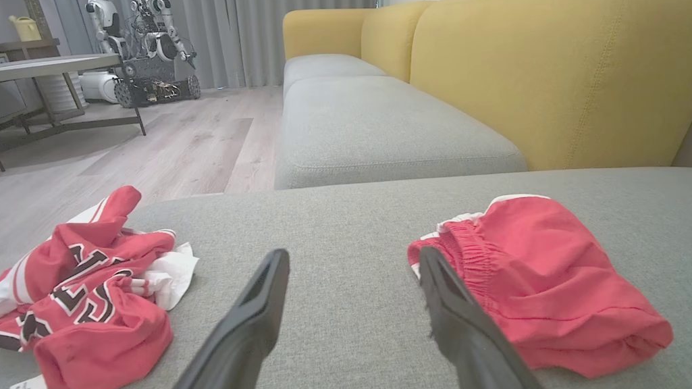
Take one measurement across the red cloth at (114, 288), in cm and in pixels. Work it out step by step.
Physical size ≈ 14.9 cm
Endpoints: (35, 358), (174, 237)
Size in the image = √((174 - 35)² + (358 - 237)²) = 184 px
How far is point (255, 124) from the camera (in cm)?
221.5
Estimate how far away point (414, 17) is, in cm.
154.4
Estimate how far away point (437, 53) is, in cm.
127.4
